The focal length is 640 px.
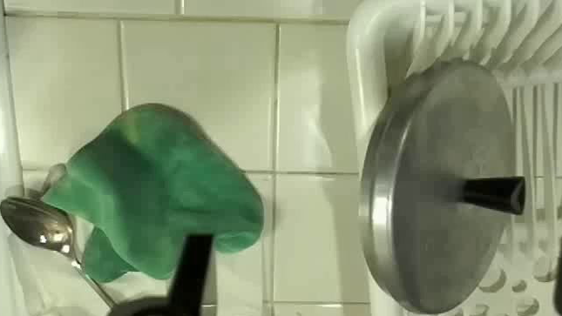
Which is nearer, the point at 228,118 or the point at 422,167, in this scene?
the point at 422,167

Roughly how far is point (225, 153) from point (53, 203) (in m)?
0.13

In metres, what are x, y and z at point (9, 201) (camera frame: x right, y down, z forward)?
(-0.207, 0.033, 0.483)

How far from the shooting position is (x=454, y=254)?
37.2 centimetres

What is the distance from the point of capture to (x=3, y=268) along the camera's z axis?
50.8 cm

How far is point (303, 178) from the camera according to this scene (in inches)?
19.14

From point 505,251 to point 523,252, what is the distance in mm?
15

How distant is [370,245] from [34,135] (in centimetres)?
27.8

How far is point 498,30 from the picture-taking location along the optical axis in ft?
1.13

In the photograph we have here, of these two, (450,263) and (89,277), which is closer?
(450,263)

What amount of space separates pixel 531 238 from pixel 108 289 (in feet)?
1.07

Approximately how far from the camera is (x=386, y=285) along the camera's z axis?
1.154 ft

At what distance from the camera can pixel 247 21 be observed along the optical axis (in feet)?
1.47

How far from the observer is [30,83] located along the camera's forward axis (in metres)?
0.47

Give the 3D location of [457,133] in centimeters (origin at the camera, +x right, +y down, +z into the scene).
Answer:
(9.9, -1.4, 36.4)

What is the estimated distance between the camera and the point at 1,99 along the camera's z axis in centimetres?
47.0

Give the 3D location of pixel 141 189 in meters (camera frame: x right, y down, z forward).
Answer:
(-0.101, 0.023, 0.462)

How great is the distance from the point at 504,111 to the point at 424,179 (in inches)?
3.53

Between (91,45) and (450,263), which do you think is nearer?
(450,263)

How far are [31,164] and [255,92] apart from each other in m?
0.18

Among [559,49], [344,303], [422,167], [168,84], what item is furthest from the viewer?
[344,303]

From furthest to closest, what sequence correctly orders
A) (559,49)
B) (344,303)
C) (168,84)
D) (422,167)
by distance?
(344,303)
(168,84)
(559,49)
(422,167)

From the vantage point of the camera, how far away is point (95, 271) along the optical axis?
0.48 m
